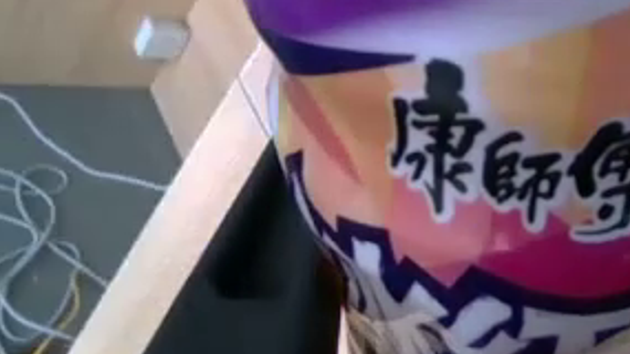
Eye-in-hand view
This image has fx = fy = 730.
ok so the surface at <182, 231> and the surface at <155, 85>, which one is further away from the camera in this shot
surface at <155, 85>

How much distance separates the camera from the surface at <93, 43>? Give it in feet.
5.6

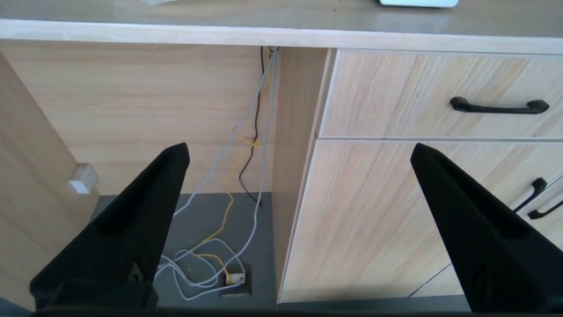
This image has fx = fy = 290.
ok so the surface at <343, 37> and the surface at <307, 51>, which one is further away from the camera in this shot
surface at <307, 51>

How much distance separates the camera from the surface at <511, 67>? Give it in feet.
1.2

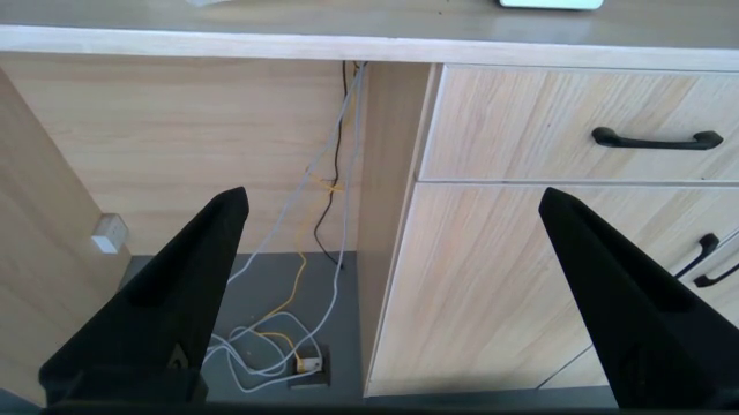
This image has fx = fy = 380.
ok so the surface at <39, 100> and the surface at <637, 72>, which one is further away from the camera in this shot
surface at <39, 100>

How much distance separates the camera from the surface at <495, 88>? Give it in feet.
1.2

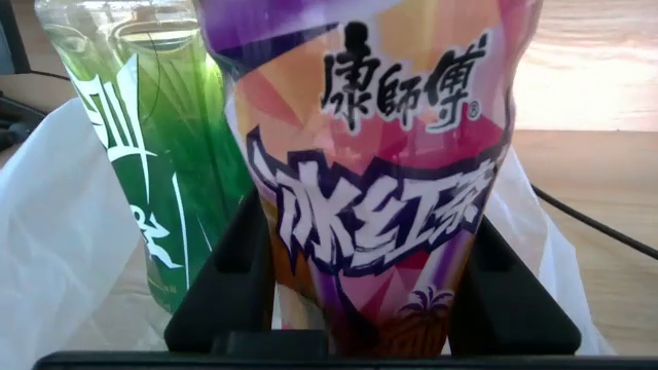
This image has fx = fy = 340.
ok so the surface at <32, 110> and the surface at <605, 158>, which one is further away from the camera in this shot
surface at <32, 110>

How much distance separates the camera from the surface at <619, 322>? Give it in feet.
0.6

